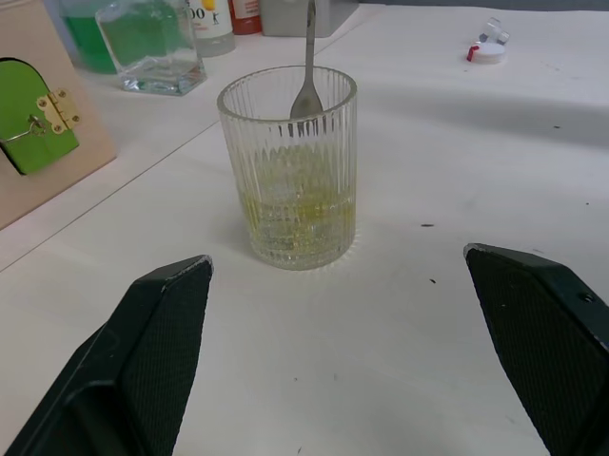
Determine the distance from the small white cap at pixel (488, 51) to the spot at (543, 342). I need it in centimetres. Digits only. 43.6
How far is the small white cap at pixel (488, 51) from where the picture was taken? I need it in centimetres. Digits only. 41.3
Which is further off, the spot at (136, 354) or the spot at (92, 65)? spot at (92, 65)
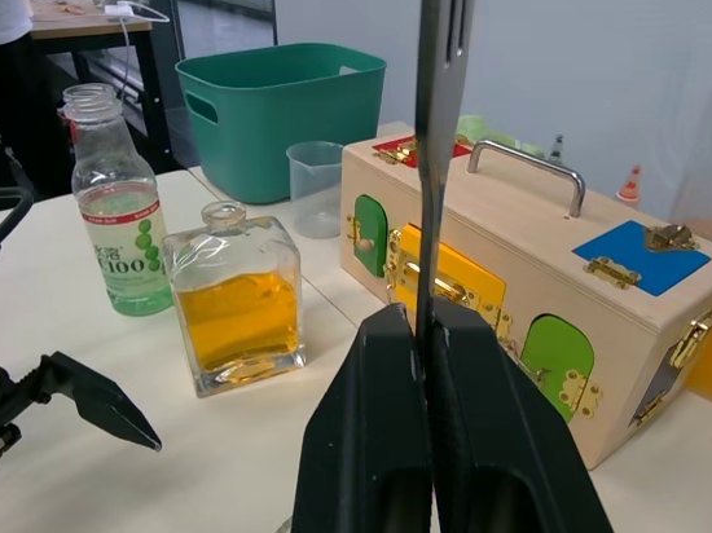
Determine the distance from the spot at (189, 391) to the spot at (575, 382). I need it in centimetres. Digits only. 27.9
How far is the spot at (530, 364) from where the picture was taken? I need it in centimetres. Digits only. 34.8
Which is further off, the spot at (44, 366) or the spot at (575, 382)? spot at (575, 382)
